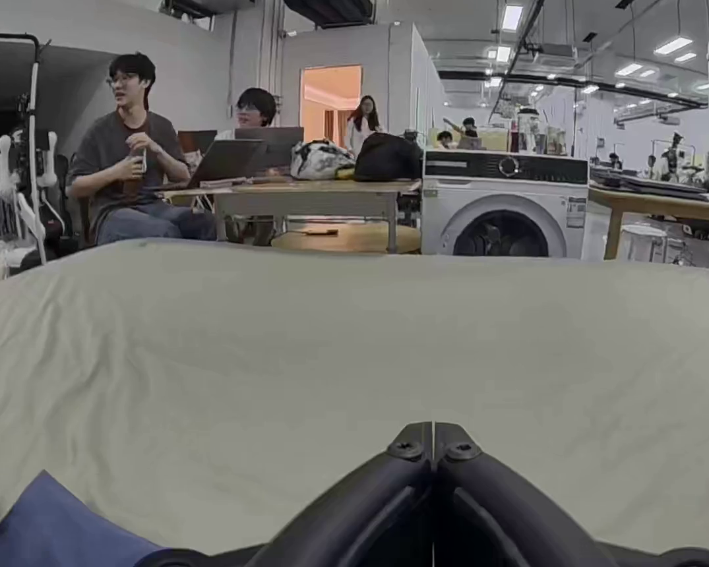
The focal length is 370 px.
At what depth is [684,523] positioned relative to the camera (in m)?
0.166

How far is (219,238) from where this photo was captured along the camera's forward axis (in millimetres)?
1589

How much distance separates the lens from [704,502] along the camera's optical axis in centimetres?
17.4

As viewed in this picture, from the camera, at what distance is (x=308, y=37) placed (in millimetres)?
5555

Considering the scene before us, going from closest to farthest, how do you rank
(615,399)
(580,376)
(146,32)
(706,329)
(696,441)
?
(696,441) → (615,399) → (580,376) → (706,329) → (146,32)

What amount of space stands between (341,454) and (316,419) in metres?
0.056

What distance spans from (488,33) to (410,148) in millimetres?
7830

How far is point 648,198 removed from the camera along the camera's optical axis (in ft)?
3.173

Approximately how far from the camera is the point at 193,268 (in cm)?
89.9

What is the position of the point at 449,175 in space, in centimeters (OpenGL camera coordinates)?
(31.0, 36.1, -118.6)

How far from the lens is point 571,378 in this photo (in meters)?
0.383

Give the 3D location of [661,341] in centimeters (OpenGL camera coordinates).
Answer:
(45.2, -9.7, -42.7)

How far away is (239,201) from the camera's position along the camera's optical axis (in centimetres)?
140.9

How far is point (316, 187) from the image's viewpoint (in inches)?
46.80

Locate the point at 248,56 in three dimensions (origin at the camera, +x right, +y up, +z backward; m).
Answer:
(-1.890, 3.605, -5.290)

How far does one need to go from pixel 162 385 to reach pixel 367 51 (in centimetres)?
635.1

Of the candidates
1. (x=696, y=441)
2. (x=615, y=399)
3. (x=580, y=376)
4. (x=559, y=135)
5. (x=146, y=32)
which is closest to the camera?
(x=696, y=441)

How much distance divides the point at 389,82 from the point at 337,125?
1.377 metres

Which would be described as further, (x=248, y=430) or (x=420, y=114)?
(x=420, y=114)

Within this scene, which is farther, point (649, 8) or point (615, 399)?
point (649, 8)

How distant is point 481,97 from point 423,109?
169.8 centimetres

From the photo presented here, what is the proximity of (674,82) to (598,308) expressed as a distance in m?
8.777

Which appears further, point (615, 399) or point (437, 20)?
point (437, 20)
